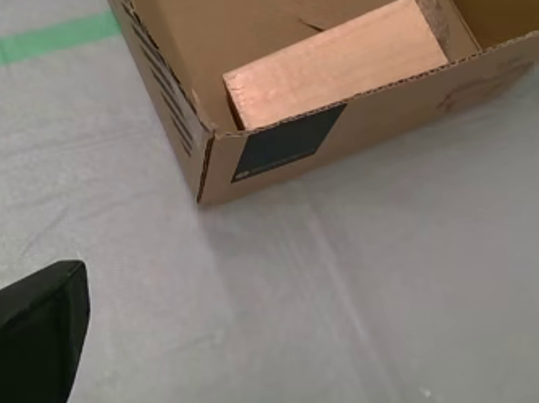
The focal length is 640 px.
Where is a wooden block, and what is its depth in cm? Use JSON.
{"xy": [388, 45], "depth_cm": 36.6}
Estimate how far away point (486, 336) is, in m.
0.379
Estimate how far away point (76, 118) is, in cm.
38.7
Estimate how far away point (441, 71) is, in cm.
32.6
